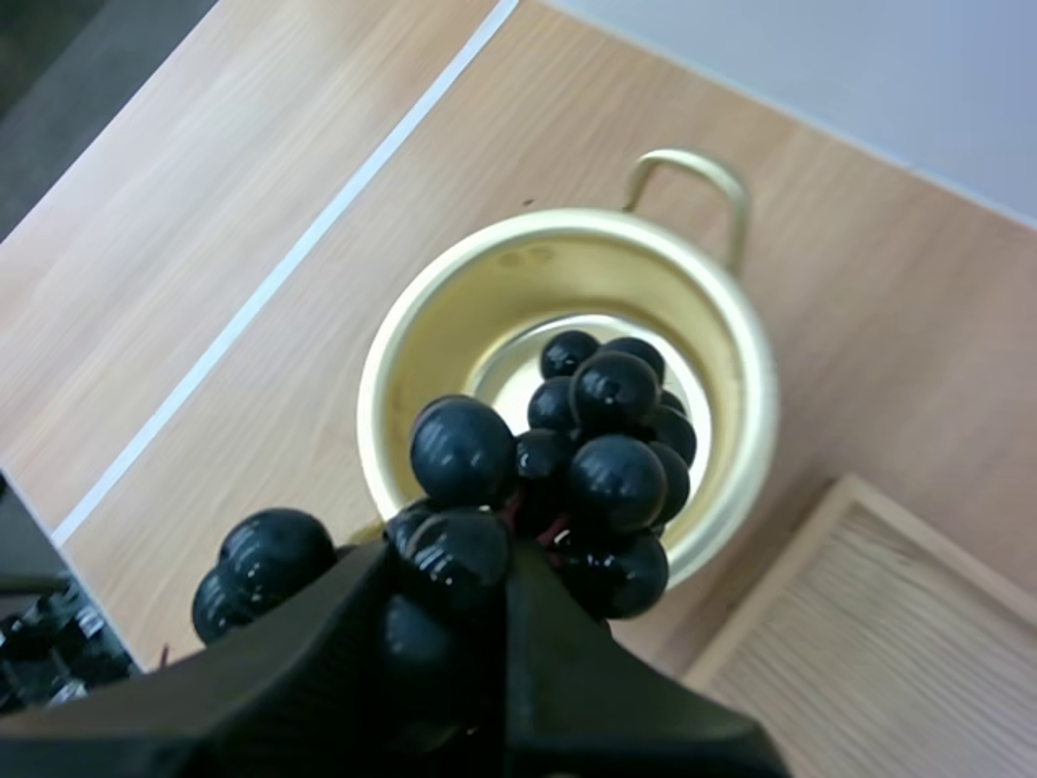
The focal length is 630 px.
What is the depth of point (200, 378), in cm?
38.0
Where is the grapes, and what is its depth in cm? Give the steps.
Location: (592, 462)
Endpoints: (606, 529), (628, 438)
Size in pixels = sqrt((628 - 606)^2 + (529 - 438)^2) = 94 px
Actual size: about 1.8 cm
Depth = focal length * actual size / size in pixels = 630 * 1.8 / 94 = 12.1 cm
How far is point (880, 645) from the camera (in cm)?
24.9
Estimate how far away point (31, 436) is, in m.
0.401
